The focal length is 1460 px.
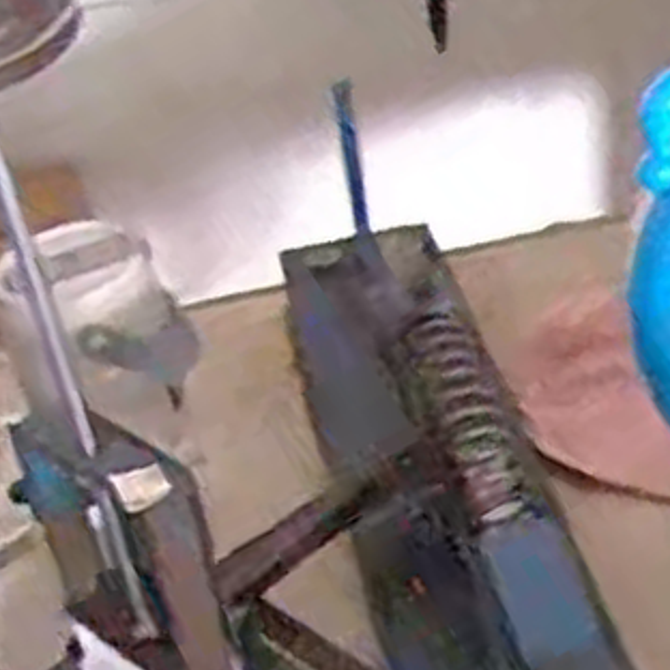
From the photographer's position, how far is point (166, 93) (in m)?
1.35

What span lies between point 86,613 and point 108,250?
29.3 cm

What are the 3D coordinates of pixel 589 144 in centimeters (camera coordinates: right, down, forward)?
(28.1, -21.0, 158.6)

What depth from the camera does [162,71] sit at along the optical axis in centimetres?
132.2

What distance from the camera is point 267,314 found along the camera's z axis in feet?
3.15

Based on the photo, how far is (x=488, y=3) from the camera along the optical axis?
54.11 inches

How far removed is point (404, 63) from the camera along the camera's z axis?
55.92 inches

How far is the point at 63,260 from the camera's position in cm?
77.0

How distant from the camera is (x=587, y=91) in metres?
1.52

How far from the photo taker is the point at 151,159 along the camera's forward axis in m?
1.42

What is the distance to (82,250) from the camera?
77.1cm

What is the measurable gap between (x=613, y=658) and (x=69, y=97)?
0.90 m

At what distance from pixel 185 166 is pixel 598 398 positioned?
692 mm

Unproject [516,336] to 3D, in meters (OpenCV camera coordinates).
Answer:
(0.115, 0.001, 0.911)

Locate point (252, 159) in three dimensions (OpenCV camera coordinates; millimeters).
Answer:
(-81, -174, 1458)

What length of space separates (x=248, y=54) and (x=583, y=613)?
2.903 feet
